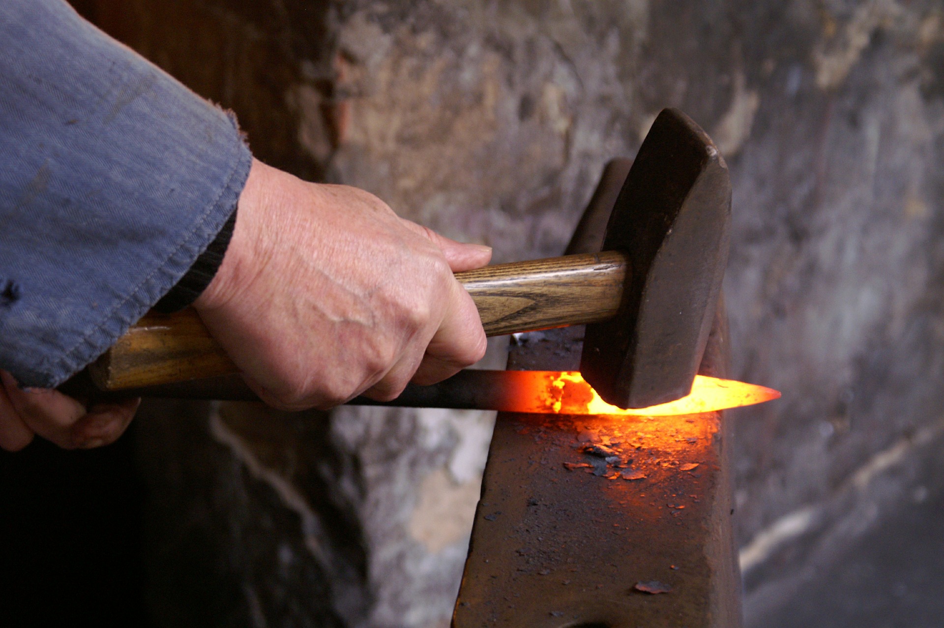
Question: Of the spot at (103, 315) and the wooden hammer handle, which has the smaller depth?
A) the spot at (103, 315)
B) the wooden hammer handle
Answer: A) the spot at (103, 315)

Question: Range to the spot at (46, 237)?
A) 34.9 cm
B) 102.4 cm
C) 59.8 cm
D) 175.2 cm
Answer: A) 34.9 cm

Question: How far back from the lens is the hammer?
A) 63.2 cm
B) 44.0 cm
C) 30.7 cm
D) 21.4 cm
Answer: B) 44.0 cm

